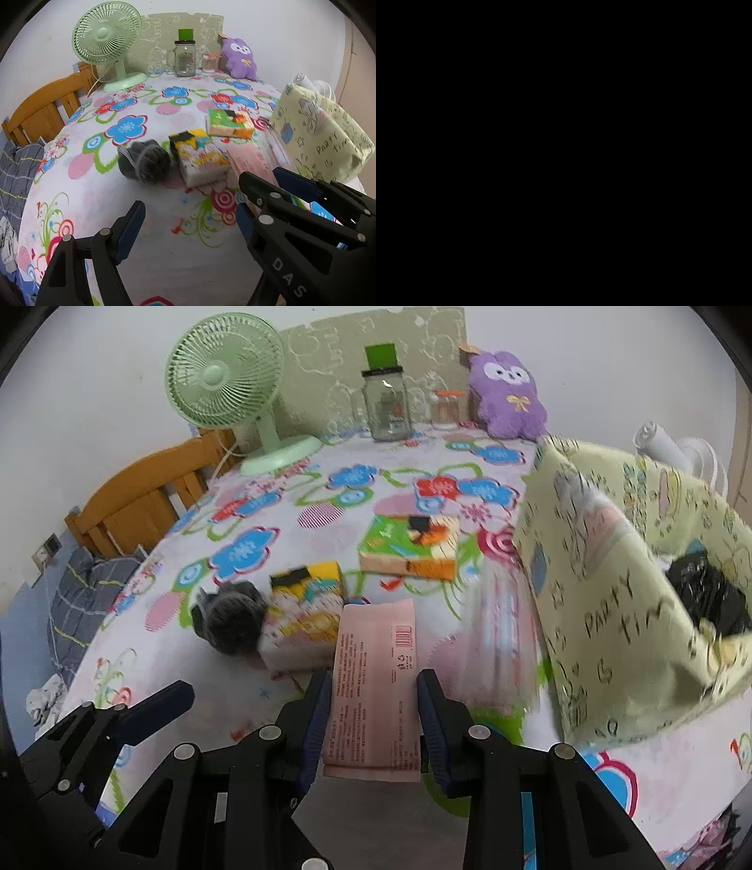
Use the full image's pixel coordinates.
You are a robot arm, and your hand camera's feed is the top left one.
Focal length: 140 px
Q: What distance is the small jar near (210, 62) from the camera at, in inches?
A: The small jar near (210, 62) is at a depth of 18.6 in.
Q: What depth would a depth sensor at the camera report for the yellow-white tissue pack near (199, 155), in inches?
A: The distance between the lens and the yellow-white tissue pack near (199, 155) is 6.4 in.
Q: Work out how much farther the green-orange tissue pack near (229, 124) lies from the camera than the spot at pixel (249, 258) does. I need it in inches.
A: The distance from the camera to the green-orange tissue pack near (229, 124) minus the distance to the spot at pixel (249, 258) comes out to 4.0 in.
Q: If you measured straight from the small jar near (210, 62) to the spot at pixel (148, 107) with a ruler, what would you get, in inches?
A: The real-world distance between the small jar near (210, 62) and the spot at pixel (148, 107) is approximately 14.8 in.
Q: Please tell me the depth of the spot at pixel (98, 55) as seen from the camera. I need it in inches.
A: From where the picture was taken, the spot at pixel (98, 55) is about 10.4 in away.
